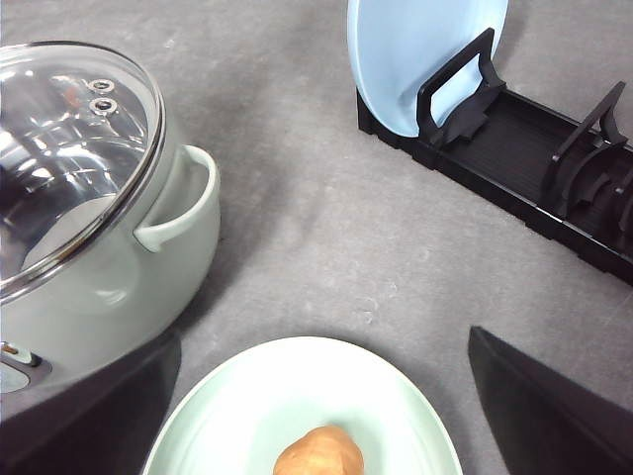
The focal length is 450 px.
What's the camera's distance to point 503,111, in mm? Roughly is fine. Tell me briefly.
Maybe 447 millimetres.
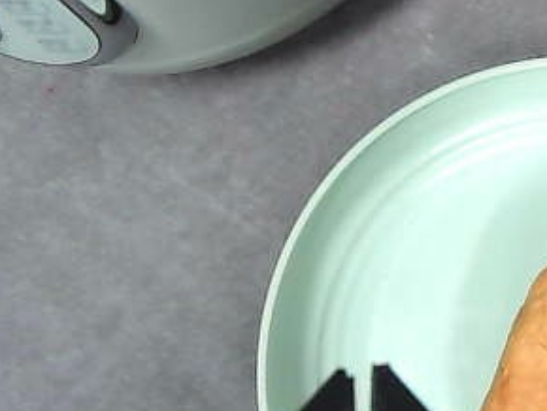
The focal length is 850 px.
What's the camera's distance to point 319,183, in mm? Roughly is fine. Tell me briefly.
Maybe 330 millimetres.
